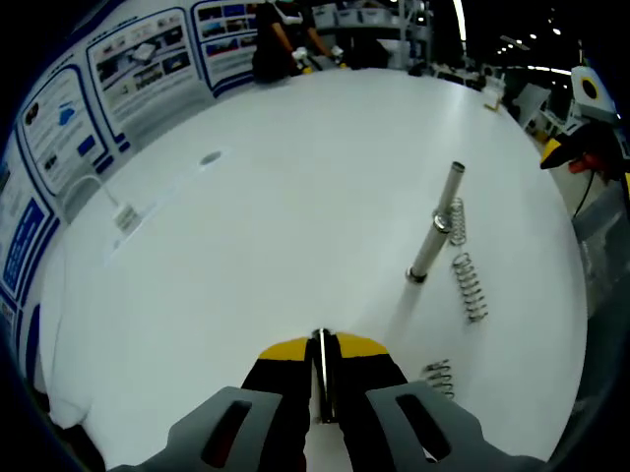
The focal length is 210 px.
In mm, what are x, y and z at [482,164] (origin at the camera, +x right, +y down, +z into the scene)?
(243, -113, 223)

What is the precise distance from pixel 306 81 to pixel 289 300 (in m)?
0.981

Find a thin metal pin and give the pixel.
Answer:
(324, 369)

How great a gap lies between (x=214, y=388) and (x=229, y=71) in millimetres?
2420

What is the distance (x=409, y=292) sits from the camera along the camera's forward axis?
132 mm

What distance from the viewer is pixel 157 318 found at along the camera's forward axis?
134mm

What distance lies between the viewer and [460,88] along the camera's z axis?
77.4cm

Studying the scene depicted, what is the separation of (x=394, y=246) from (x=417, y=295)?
44mm

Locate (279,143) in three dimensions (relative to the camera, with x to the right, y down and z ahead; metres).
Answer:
(-0.060, -0.151, 0.294)

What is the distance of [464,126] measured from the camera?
321 mm

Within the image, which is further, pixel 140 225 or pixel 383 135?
pixel 383 135

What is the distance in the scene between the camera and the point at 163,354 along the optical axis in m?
0.114

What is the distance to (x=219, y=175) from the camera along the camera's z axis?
10.11 inches

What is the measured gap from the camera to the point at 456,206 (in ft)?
0.576

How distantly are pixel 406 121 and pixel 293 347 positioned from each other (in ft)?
1.313

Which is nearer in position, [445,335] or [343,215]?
[445,335]

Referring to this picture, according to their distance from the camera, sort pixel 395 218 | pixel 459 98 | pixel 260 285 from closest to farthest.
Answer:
1. pixel 260 285
2. pixel 395 218
3. pixel 459 98

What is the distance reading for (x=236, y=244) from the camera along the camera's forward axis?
0.575 feet
